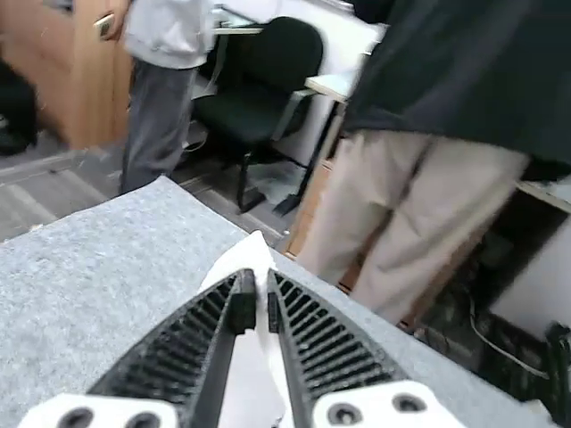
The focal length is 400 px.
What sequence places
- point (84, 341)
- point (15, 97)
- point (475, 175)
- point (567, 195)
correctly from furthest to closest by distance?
1. point (15, 97)
2. point (567, 195)
3. point (475, 175)
4. point (84, 341)

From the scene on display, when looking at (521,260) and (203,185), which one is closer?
(521,260)

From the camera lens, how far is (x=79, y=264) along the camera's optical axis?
2.009 ft

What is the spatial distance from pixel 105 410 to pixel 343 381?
0.151 ft

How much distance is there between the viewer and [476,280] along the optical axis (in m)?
1.585

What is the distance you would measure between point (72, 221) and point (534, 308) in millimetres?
1510

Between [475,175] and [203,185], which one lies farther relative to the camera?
[203,185]

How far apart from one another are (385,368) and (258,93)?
6.397ft

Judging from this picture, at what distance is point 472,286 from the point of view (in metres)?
1.607

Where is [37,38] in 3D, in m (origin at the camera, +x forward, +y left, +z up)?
(1.646, 0.960, 0.687)

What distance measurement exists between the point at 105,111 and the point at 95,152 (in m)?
0.211

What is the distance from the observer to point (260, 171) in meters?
2.076

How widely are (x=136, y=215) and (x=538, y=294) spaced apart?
138.5 cm

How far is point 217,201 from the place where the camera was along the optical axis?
5.866ft

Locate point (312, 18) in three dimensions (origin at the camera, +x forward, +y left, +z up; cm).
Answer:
(167.3, -15.5, 78.0)

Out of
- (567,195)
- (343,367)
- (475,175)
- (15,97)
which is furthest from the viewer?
(15,97)

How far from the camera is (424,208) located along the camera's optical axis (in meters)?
0.738

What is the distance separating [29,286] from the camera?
56.2 cm

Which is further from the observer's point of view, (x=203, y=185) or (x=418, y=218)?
(x=203, y=185)

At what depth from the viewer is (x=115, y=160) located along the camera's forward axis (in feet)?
6.229

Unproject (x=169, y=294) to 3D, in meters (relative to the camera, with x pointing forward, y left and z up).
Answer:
(0.587, 0.153, -0.125)

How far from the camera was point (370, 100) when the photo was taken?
2.173 feet

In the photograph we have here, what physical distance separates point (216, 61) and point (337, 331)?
1.942 metres
